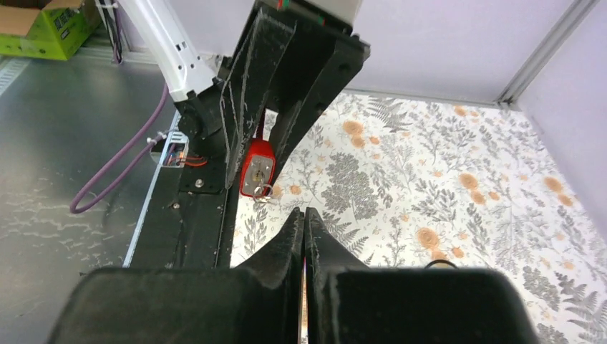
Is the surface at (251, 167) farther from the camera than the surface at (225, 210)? no
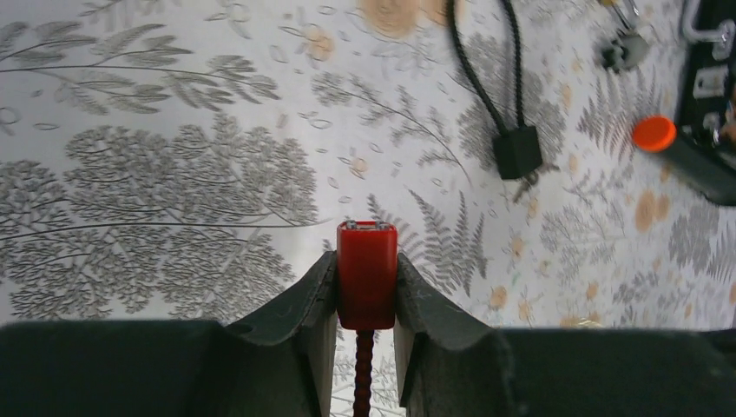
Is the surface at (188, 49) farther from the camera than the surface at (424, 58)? no
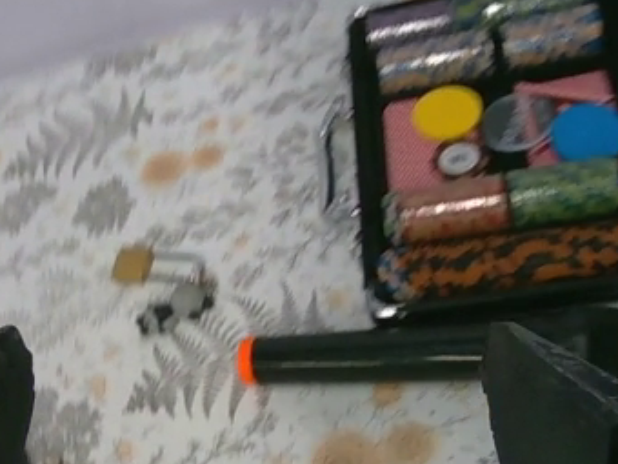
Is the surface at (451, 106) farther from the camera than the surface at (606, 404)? yes
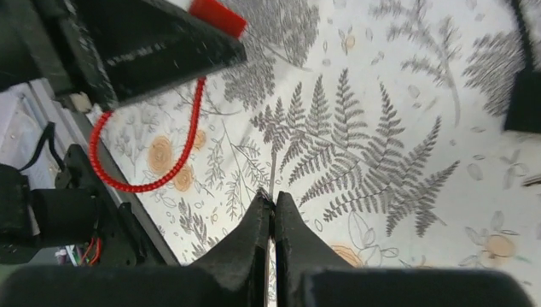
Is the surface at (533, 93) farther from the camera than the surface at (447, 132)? no
